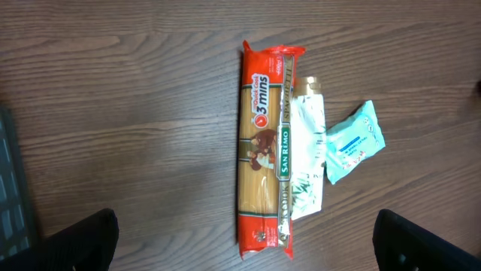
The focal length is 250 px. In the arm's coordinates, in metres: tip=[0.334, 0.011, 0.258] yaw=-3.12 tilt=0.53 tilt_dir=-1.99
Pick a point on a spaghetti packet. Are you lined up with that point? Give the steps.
Spaghetti packet: at (264, 223)
Where the gripper would land: (195, 163)
Offset right in the picture ≈ 0.093 m
Offset up in the picture ≈ -0.081 m
Picture right, in the arm's axes = (cos(yaw), sin(yaw)) = (cos(-3.12), sin(-3.12)) = (-1.000, -0.022)
Picture up, in the arm's axes = (-sin(yaw), cos(yaw)) = (0.022, -1.000)
Move = offset right × picture right + offset up × picture up = 0.093 × (-1.000, -0.022) + (-0.081) × (0.022, -1.000) = (-0.095, 0.079) m
Goal = tip + move = (0.334, 0.011) + (-0.095, 0.079) = (0.239, 0.090) m
Length of the move = √((-0.095)² + 0.079²) = 0.124 m
Lined up (within 0.02 m)? 0.124 ≥ 0.02, so no
